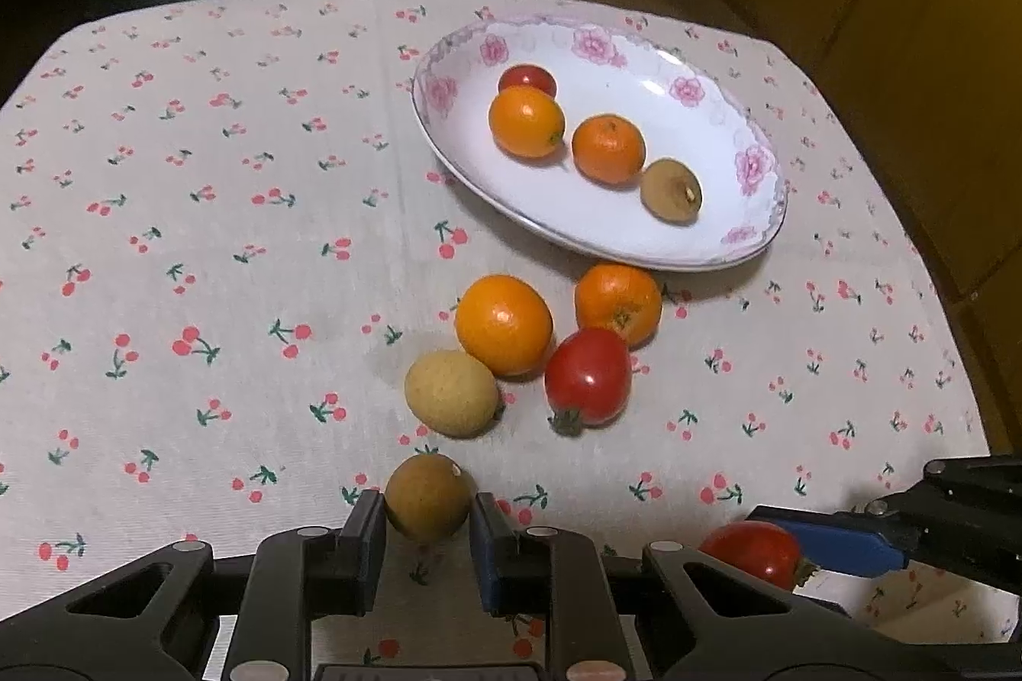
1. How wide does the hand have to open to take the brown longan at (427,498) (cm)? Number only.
2.4
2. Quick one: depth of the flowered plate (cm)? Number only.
28.4
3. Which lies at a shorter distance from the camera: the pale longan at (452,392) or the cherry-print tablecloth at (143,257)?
pale longan
